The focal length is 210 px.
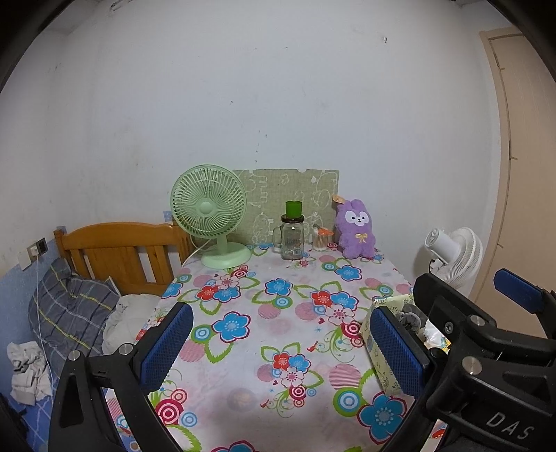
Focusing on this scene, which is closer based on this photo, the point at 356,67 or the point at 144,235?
the point at 356,67

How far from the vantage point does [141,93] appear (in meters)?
0.55

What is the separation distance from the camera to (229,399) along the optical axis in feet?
0.88

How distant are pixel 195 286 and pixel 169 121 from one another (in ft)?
1.97

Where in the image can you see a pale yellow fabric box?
(382, 362)

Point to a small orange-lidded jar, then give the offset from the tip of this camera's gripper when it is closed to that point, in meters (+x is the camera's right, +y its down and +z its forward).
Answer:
(320, 238), offset (0.143, -0.050, 0.614)

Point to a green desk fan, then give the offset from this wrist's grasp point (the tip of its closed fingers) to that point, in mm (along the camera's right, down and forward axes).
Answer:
(212, 216), offset (-180, -106, 417)

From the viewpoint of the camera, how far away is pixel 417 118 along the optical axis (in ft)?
2.11

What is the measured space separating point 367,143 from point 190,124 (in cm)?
65.7

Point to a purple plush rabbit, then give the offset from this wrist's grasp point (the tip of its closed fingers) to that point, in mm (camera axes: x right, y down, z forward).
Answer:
(356,229), offset (260, -79, 565)

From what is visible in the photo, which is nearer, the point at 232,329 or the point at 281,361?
the point at 281,361

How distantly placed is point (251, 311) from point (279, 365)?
0.539ft

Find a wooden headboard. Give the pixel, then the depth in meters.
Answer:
(122, 254), 0.783 meters

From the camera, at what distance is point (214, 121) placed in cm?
64.2

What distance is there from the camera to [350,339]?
384mm

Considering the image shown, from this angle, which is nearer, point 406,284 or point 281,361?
point 281,361

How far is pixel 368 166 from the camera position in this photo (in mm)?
730

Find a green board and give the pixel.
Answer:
(288,195)

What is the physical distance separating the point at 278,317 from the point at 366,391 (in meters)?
0.25

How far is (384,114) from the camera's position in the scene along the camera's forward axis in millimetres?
646

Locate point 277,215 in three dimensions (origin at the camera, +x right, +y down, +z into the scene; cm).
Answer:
(-1.0, -10.3, 79.4)

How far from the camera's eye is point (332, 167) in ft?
2.40

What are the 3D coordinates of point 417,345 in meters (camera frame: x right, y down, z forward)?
(0.056, 0.041, 0.066)
